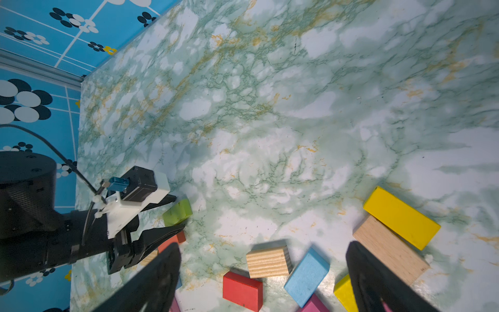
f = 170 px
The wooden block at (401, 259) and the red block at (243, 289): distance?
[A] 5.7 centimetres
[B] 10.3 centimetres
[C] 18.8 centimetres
C

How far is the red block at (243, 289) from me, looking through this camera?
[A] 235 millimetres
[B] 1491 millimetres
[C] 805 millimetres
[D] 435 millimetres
A

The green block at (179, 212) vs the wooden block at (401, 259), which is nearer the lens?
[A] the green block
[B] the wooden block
B

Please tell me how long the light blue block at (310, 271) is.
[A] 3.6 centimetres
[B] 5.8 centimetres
B

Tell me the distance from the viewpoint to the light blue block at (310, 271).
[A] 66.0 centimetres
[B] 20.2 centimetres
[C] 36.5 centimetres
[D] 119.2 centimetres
B

